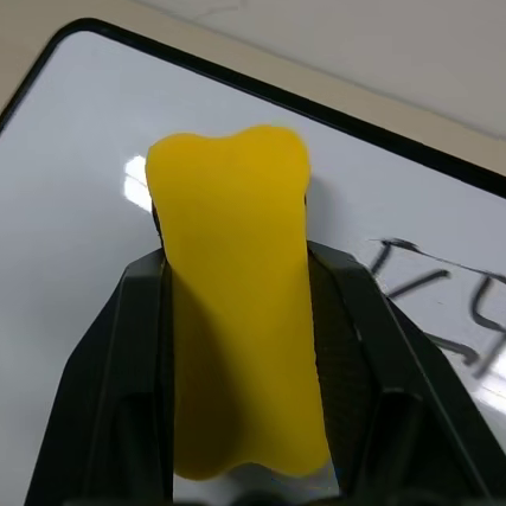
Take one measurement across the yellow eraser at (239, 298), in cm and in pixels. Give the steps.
True size ≈ 6.5 cm
Edges: (224, 137), (256, 463)
Size in the image = √((256 − 224)² + (463 − 137)²) = 328 px
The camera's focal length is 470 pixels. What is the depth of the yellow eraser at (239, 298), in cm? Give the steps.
Distance = focal length × true size ÷ size in the image = 470 × 6.5 ÷ 328 = 9.3 cm
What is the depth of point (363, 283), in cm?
7.9
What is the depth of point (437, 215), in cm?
11.0
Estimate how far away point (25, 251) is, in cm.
13.6
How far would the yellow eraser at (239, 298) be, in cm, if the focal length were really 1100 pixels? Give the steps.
Distance = focal length × true size ÷ size in the image = 1100 × 6.5 ÷ 328 = 21.8 cm
